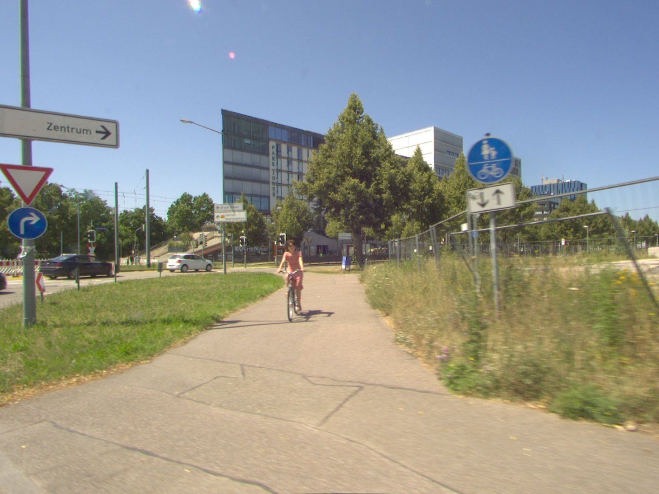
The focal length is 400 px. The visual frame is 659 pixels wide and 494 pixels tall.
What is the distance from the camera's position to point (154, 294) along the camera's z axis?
13.9 m

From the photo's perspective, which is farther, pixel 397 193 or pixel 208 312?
pixel 397 193

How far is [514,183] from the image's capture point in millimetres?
55482

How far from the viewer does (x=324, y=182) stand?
1295 inches

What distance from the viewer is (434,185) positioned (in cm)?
4214

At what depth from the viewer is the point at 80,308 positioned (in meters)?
10.0

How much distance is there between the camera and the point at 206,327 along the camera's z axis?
28.6 feet

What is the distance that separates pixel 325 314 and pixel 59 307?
21.5ft

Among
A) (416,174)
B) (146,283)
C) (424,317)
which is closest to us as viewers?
(424,317)

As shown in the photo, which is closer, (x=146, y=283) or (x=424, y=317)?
(x=424, y=317)

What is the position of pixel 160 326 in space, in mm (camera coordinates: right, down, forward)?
(-3261, 1477, 7893)

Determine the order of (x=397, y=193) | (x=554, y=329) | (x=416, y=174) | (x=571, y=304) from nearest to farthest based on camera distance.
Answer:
(x=571, y=304)
(x=554, y=329)
(x=397, y=193)
(x=416, y=174)

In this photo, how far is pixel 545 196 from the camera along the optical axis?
4.39 meters

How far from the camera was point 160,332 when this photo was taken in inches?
301

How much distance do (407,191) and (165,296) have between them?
2615 cm

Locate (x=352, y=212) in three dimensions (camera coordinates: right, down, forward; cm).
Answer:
(185, -267, 3217)

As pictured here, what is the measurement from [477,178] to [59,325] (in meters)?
7.90

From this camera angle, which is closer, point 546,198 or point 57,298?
point 546,198

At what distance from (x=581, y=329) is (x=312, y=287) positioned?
45.9 feet

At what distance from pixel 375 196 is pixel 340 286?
51.9 feet

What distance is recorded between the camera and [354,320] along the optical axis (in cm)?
854

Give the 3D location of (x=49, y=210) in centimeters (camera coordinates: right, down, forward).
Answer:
(-3800, -474, 5619)

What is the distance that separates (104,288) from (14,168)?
348 inches
